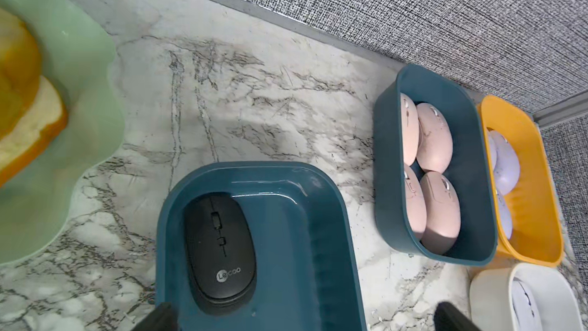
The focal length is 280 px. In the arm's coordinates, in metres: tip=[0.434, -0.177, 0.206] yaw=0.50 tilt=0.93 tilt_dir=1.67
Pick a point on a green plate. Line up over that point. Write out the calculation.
Green plate: pixel (15, 220)
Where the gripper would land: (211, 288)
Offset right in the picture ~ -0.133 m
Offset up in the picture ~ 0.043 m
Picture right, in the arm's axes = (cos(yaw), sin(yaw)) = (cos(0.50), sin(0.50)) = (0.878, 0.479)
Picture up, in the arm's axes = (-sin(yaw), cos(yaw)) = (-0.479, 0.878)
Move = offset right * picture right + offset up * picture up = -0.133 * (0.878, 0.479) + 0.043 * (-0.479, 0.878) = (-0.137, -0.026) m
New position = tip + move = (0.434, -0.177) + (-0.137, -0.026) = (0.297, -0.203) m
Distance to move = sqrt((-0.137)**2 + (-0.026)**2) = 0.139 m
Lined up already (within 0.02 m)? 0.139 >= 0.02, so no
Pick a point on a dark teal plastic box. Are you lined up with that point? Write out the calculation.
Dark teal plastic box: pixel (423, 84)
Where the gripper would land: (211, 288)
Offset right in the picture ~ 0.266 m
Offset up in the picture ~ 0.245 m
Picture right, in the arm's axes = (cos(yaw), sin(yaw)) = (cos(0.50), sin(0.50)) = (0.878, 0.479)
Picture up, in the arm's axes = (-sin(yaw), cos(yaw)) = (-0.479, 0.878)
Move = offset right * picture right + offset up * picture up = 0.266 * (0.878, 0.479) + 0.245 * (-0.479, 0.878) = (0.116, 0.343) m
New position = tip + move = (0.434, -0.177) + (0.116, 0.343) = (0.550, 0.166) m
Distance to move = sqrt(0.116**2 + 0.343**2) = 0.362 m
Lined up (within 0.02 m)? 0.362 >= 0.02, so no
